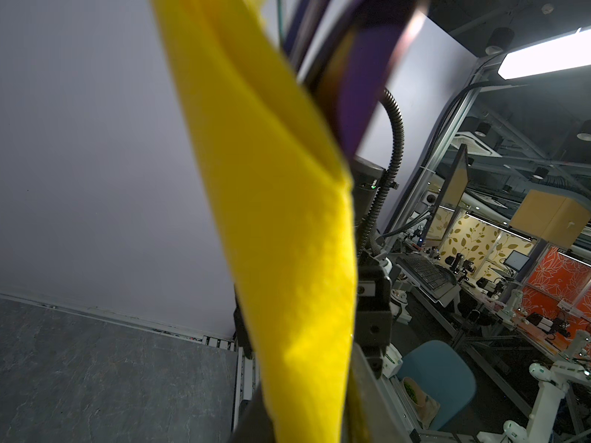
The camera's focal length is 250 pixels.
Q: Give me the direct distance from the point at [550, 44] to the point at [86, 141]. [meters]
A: 0.949
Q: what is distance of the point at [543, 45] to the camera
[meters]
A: 0.453
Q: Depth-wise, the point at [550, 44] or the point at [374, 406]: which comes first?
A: point at [374, 406]
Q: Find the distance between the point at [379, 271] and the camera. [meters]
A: 0.157
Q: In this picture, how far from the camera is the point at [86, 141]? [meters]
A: 0.551
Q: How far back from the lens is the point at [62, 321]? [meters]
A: 0.567
